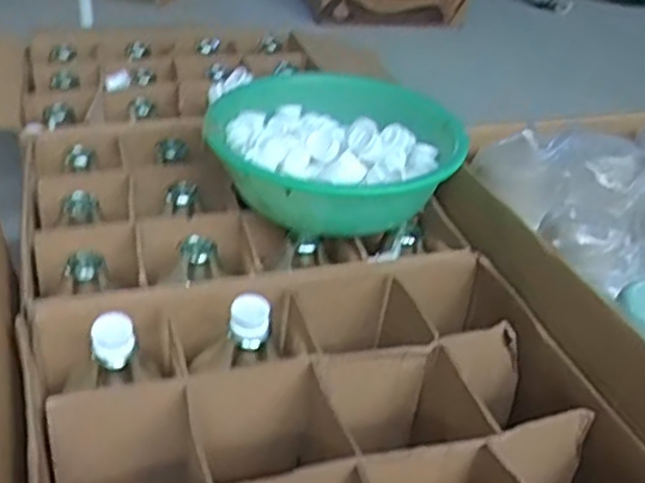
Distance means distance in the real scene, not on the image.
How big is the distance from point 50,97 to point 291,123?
2.005ft

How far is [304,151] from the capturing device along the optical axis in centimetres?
107.4

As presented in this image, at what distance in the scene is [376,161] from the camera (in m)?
1.064

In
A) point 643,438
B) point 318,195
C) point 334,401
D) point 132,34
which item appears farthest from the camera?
point 132,34

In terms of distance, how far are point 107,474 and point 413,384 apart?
0.354 metres

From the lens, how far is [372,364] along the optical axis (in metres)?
0.854

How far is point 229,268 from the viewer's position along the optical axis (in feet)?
3.525

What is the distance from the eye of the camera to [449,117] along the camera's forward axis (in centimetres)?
109.5

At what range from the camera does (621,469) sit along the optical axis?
0.809 meters

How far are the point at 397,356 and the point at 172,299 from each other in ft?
0.919

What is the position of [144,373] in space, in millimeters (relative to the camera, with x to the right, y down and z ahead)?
(-202, 149, 850)

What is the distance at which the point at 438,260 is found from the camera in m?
1.031

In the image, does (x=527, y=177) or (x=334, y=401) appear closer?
(x=334, y=401)

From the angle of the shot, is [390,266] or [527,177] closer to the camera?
[390,266]

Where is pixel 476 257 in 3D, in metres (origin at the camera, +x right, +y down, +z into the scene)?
(0.205, 0.022, 1.019)

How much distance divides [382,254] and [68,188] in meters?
0.477

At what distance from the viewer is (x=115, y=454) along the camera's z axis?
0.779m

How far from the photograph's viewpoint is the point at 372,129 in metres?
1.100

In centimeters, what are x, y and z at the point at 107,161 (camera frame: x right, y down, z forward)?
(-34.6, -12.8, 120.5)

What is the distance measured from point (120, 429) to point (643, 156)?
0.877m

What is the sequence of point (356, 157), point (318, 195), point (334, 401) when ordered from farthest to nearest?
point (356, 157) > point (318, 195) > point (334, 401)

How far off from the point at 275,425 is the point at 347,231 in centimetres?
29.3

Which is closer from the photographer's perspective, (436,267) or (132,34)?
(436,267)
